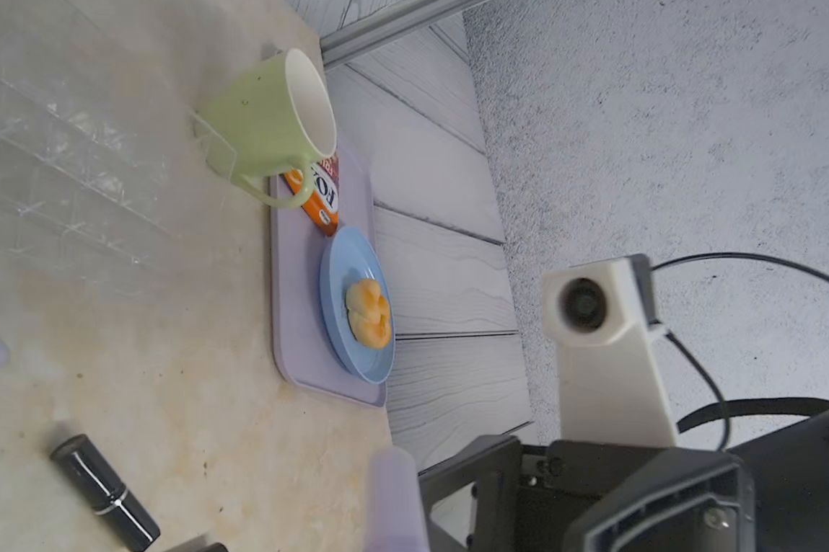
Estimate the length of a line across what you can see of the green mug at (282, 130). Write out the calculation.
Physical size ≈ 11.4 cm
Opposite edges: (228, 173), (327, 95)
Apparent size = √((327 - 228)² + (173 - 95)²) = 126 px
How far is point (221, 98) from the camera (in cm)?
40.2
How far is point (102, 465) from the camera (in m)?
0.274
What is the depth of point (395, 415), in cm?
80.7
